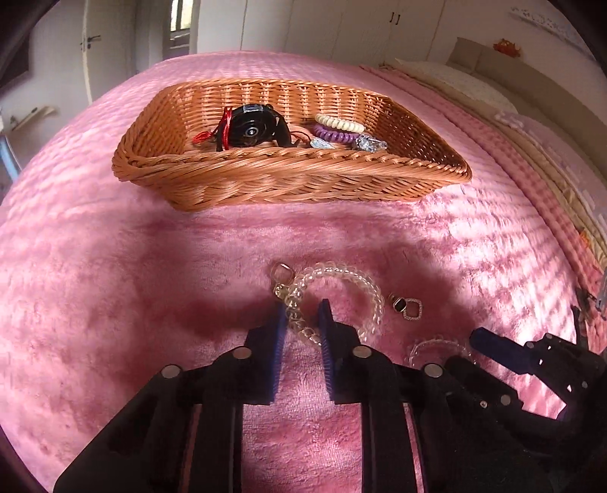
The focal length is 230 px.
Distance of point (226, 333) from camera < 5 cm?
Nope.
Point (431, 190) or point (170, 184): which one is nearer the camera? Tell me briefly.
Point (170, 184).
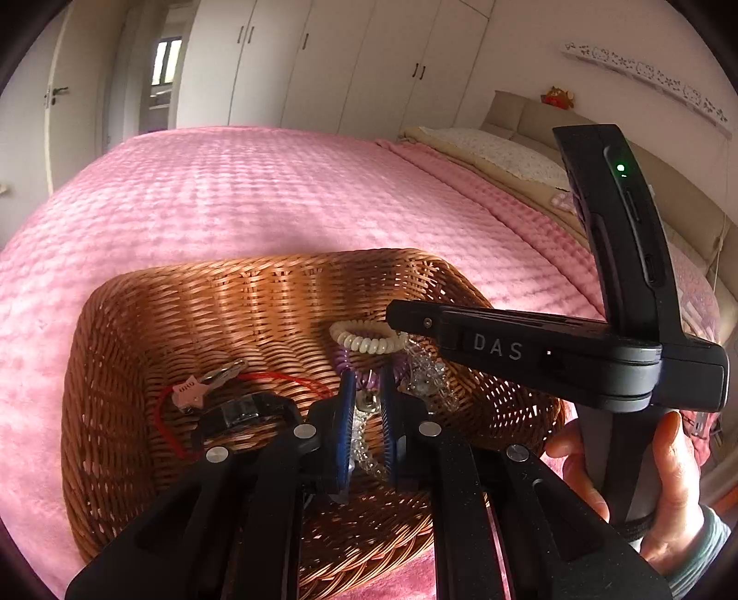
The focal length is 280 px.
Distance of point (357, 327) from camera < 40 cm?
Yep.
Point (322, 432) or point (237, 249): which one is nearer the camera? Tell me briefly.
Point (322, 432).
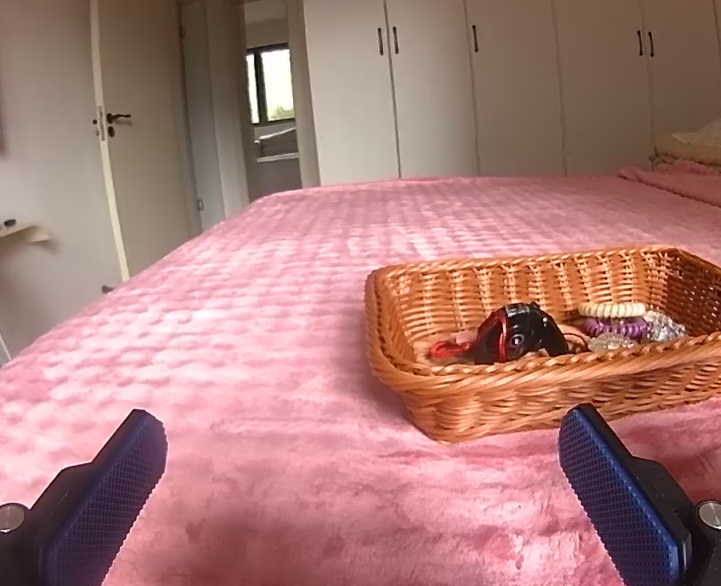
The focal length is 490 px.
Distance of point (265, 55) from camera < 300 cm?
Nope.
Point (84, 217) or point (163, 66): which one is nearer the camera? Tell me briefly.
Point (84, 217).
